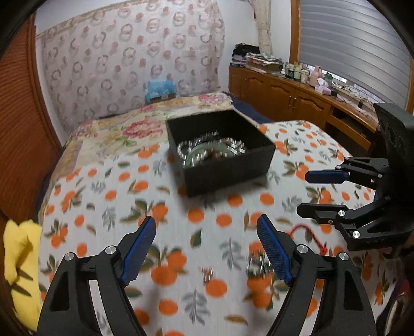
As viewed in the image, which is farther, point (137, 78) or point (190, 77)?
point (190, 77)

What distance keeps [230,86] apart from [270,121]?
54.49 inches

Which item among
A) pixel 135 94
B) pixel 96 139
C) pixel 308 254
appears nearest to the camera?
pixel 308 254

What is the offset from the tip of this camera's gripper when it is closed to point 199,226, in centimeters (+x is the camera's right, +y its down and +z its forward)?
(-0.8, 2.5, 4.9)

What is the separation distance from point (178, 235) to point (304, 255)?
0.456 ft

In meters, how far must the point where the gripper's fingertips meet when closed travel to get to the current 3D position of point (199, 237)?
0.054

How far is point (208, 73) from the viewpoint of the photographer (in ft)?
5.859

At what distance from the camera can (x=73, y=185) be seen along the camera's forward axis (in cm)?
22.0

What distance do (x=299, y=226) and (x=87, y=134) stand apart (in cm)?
128.6

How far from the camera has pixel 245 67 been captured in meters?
1.632

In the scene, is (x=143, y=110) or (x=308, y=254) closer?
(x=308, y=254)

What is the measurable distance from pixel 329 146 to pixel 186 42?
199.0 cm

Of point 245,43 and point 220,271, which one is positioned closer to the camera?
point 220,271

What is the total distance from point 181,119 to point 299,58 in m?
2.036

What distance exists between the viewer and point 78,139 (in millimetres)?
849

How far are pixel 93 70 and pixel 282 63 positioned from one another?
2187 mm

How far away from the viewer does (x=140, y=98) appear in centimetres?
170.4

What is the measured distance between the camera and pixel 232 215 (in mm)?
191

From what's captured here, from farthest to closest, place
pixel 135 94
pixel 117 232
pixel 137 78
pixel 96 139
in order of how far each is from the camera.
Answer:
pixel 135 94, pixel 137 78, pixel 96 139, pixel 117 232

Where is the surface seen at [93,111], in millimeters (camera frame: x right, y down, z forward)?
(-1399, -791, 1491)

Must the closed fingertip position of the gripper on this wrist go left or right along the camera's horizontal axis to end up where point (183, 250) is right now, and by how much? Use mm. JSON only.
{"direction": "left", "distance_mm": 26}

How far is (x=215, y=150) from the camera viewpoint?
241mm

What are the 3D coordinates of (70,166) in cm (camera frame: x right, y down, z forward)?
(-72.8, -5.1, 62.0)

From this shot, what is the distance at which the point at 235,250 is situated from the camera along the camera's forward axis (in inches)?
6.23

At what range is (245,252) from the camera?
0.156m

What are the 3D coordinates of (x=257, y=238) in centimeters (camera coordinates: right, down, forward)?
(5.8, 7.2, 16.7)

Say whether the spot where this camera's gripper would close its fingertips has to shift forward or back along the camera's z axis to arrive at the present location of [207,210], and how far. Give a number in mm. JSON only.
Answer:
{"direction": "forward", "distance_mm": 65}
